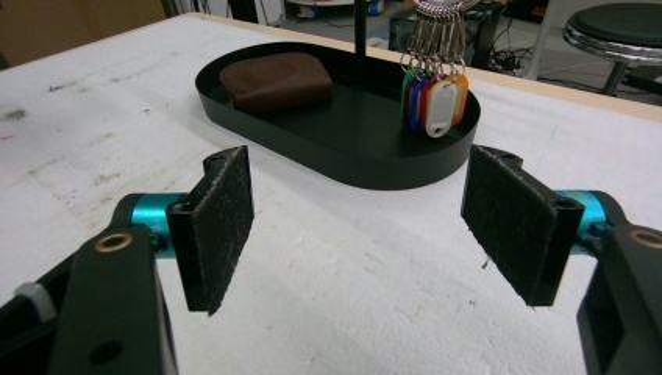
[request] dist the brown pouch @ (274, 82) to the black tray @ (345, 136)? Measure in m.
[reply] 0.092
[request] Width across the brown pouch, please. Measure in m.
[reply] 0.100
